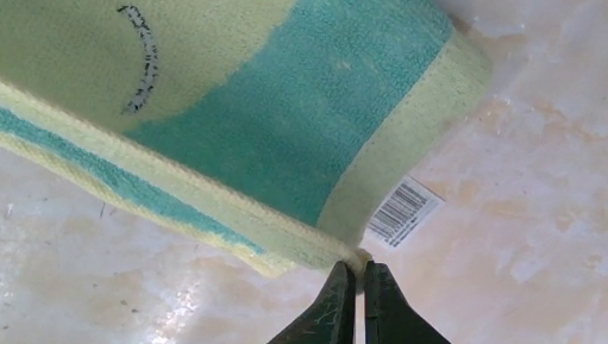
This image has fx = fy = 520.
Operator: Who is nearer to the camera, the barcode label at (402, 211) or the towel at (113, 43)?
Robot: the towel
Operator: Quick one: depth of the point at (261, 170)?
Robot: 17.7 cm
Operator: Tell me the distance between the camera and the point at (538, 218).
Robot: 19.7 cm
